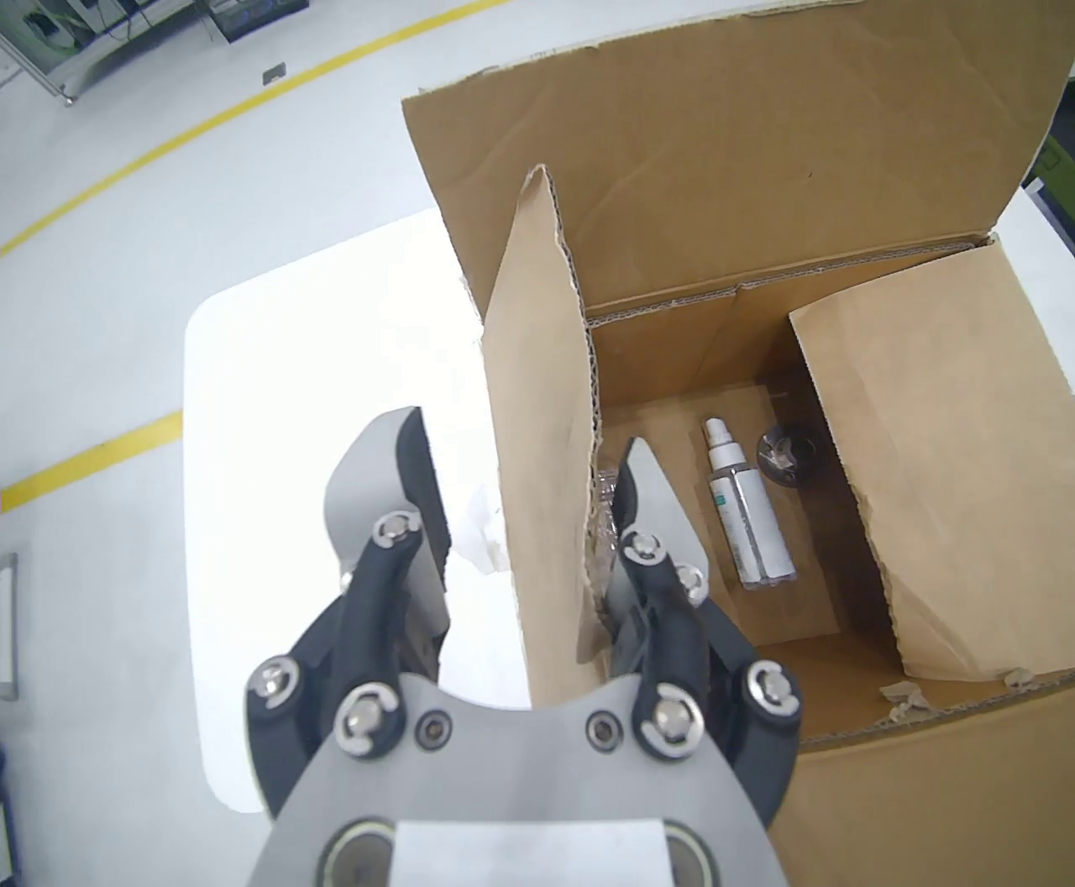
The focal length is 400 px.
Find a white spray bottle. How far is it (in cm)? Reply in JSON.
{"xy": [748, 512], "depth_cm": 30.5}
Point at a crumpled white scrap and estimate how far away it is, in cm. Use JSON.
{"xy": [483, 533], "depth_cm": 36.4}
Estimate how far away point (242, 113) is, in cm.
161.6
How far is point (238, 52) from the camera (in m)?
1.766
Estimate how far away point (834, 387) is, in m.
0.239
